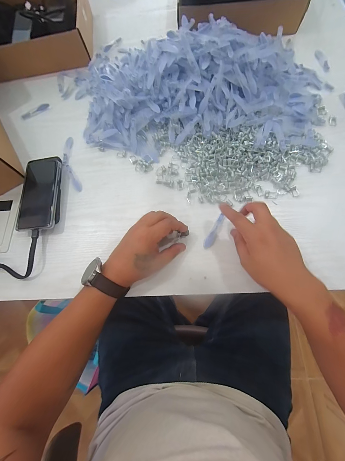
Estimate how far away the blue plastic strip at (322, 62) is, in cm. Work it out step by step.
Opposite edges: (316, 50), (328, 71)
Physical size ~ 6.3 cm
Size in the image = sqrt((328 - 316)**2 + (71 - 50)**2) = 24 px
Focal length ~ 200 px
Depth = focal length * physical size / size in the image = 200 * 6.3 / 24 = 52.5 cm
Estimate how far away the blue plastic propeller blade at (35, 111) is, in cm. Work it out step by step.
Opposite edges: (22, 119), (49, 104)
Physical size ~ 8.2 cm
Size in the image = sqrt((49 - 22)**2 + (119 - 104)**2) = 31 px
Depth = focal length * physical size / size in the image = 200 * 8.2 / 31 = 52.9 cm
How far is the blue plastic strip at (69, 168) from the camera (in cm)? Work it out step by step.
Opposite edges: (68, 137), (79, 192)
Physical size ~ 13.1 cm
Size in the image = sqrt((79 - 68)**2 + (192 - 137)**2) = 56 px
Depth = focal length * physical size / size in the image = 200 * 13.1 / 56 = 46.8 cm
